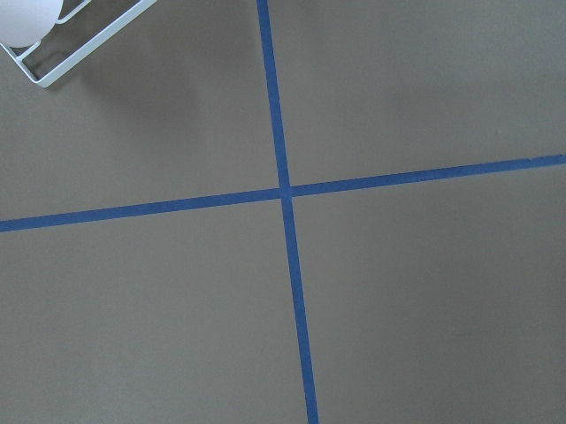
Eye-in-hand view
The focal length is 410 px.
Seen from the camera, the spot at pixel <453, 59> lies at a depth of 383 mm.
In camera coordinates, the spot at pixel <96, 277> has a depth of 372 mm.
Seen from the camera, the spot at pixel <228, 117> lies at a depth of 375 mm.
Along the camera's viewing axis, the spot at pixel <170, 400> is 376 mm out.
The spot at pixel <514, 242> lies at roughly 387 mm from the camera.
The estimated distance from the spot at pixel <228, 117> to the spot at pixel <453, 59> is 216 mm.
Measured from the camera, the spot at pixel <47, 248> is 370 mm away.
